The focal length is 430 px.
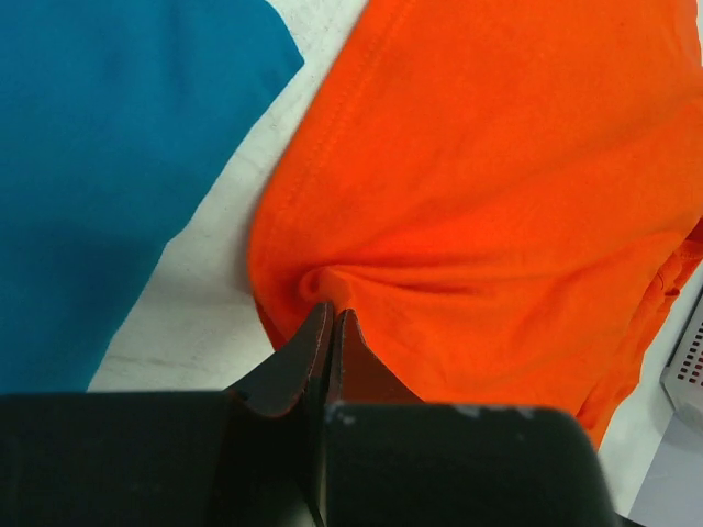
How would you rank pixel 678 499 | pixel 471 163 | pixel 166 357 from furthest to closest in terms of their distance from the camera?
1. pixel 678 499
2. pixel 471 163
3. pixel 166 357

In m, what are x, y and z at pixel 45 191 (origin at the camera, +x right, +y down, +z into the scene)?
(-0.082, -0.021, 0.115)

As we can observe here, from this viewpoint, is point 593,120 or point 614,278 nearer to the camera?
point 593,120

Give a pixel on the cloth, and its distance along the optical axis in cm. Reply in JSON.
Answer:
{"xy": [494, 165], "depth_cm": 24.4}

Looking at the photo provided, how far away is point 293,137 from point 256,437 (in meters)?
0.15

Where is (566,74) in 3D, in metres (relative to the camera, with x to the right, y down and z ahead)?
(0.132, -0.118, 0.260)

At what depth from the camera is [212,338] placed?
0.18m

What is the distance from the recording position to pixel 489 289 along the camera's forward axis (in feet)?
0.90

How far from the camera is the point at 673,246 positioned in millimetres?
425

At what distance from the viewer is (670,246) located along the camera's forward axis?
0.42 meters

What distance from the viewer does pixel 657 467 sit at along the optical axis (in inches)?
29.11

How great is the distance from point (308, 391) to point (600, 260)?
35.5 centimetres

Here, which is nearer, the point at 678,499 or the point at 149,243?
the point at 149,243

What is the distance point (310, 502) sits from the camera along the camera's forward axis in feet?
0.23

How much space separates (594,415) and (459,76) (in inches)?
15.73

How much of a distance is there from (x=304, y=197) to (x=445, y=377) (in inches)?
5.98

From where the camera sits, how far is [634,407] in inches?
22.09

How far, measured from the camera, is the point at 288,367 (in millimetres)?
90
